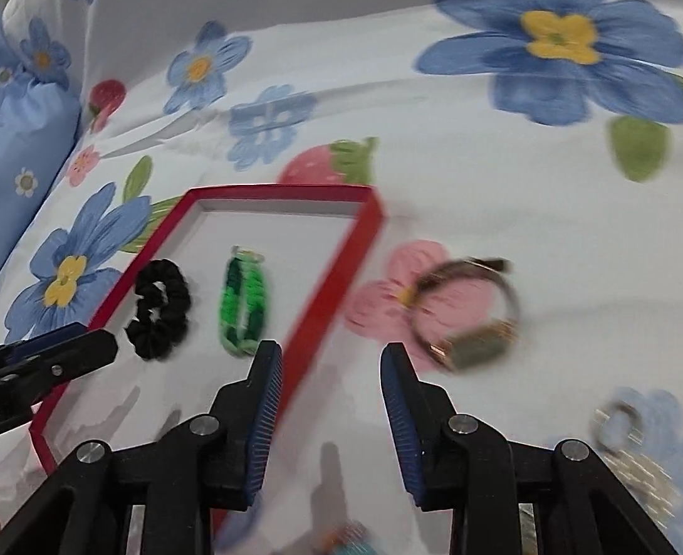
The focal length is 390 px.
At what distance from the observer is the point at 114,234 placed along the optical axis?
0.381m

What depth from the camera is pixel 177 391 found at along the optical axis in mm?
239

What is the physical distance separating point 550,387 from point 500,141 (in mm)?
171

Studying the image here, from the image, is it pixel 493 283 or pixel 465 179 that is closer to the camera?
pixel 493 283

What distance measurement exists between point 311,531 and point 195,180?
35.2cm

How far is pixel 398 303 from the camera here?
216 mm

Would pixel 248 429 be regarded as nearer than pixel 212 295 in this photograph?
Yes

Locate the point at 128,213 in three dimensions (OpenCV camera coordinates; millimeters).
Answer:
(-244, -71, 391)

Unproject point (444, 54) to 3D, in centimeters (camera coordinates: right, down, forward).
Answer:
(10.0, -20.8, 31.2)

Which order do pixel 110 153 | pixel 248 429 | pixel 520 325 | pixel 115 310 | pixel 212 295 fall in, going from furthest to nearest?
pixel 110 153
pixel 115 310
pixel 212 295
pixel 520 325
pixel 248 429

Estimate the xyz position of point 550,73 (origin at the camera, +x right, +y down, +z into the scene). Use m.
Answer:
(0.180, -0.168, 0.259)

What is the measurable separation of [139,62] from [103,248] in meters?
0.311

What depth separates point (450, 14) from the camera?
319 millimetres

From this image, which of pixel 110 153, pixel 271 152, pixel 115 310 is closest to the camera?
pixel 115 310

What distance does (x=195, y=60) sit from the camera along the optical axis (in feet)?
1.405

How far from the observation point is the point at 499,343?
172 millimetres

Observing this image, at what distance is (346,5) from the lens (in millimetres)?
347

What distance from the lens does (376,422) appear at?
180 millimetres

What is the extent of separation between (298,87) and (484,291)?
0.966ft

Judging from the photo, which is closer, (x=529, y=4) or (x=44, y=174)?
(x=529, y=4)

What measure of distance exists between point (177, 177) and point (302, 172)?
17.6cm

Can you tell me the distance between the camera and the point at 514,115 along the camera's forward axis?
0.250 meters

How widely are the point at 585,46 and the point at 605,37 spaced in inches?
1.05
